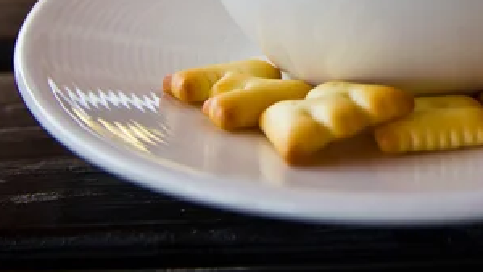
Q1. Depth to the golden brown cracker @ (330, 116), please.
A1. 10.5 inches

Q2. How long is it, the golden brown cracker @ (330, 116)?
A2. 1.1 inches

